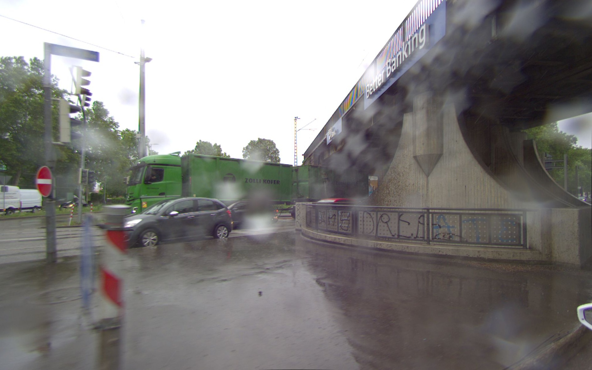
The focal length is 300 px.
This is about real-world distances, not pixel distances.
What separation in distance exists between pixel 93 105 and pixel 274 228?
52.2 metres

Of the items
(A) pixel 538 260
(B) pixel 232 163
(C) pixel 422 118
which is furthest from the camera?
(B) pixel 232 163

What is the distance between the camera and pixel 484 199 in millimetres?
9088

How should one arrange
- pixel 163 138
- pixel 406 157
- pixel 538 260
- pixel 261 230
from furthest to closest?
pixel 163 138, pixel 261 230, pixel 406 157, pixel 538 260

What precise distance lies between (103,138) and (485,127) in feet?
189

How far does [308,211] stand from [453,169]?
4.81 metres

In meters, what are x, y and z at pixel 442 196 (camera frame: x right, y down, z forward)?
(4.75, 0.31, 9.96)

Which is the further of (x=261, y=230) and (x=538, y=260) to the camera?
(x=261, y=230)

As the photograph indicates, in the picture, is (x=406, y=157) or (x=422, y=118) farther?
(x=406, y=157)

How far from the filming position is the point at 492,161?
12.8m

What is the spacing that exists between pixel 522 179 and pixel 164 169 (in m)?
16.1

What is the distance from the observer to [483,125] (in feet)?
42.6

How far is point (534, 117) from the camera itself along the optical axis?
50.0 feet

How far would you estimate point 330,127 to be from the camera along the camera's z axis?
21.4 metres

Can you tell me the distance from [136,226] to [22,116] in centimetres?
3805

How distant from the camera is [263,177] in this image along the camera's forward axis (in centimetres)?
1934

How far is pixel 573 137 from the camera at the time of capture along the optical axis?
5924cm

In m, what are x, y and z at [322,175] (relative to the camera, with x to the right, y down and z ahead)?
(1.78, -0.85, 22.82)

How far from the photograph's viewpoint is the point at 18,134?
3471cm

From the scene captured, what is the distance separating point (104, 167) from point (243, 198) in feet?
143

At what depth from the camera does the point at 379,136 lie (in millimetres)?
20519

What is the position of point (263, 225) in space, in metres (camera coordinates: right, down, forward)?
(-1.75, 1.81, 15.09)
